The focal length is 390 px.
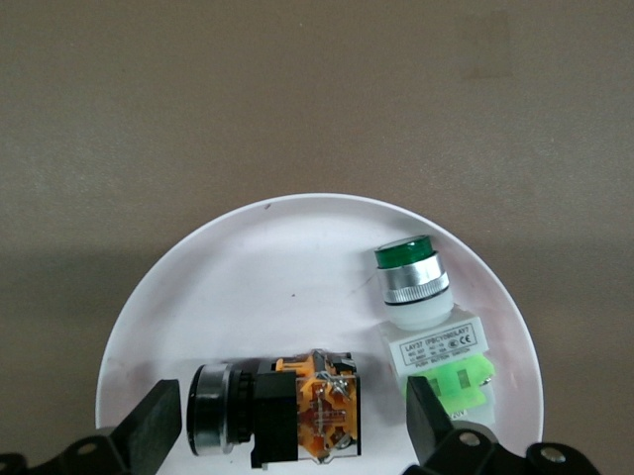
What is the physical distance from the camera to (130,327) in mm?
160

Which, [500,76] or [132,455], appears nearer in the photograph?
[132,455]

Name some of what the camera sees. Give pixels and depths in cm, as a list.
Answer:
- round white plate (298, 257): 17.1 cm
- green-topped grey-white pushbutton (426, 318): 14.8 cm
- orange switch (271, 406): 14.6 cm

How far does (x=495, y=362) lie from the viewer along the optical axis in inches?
6.61

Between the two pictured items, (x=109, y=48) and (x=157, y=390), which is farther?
(x=109, y=48)

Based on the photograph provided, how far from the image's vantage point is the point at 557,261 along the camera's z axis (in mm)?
176

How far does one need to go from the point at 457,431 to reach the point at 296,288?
0.287 ft

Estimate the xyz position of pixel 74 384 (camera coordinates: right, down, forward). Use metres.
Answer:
(-0.114, 0.066, 0.177)

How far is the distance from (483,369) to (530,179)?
0.291ft

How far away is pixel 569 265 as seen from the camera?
0.18 m

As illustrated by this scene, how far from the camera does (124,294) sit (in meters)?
0.17

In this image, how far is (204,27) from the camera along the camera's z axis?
0.17m

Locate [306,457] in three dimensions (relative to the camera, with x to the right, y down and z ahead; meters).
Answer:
(-0.005, 0.085, 0.150)

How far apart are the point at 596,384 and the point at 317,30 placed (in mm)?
208

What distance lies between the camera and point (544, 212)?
0.17m

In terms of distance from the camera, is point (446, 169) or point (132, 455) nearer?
point (132, 455)

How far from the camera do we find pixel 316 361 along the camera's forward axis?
6.45 inches

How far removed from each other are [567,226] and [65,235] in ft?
0.75
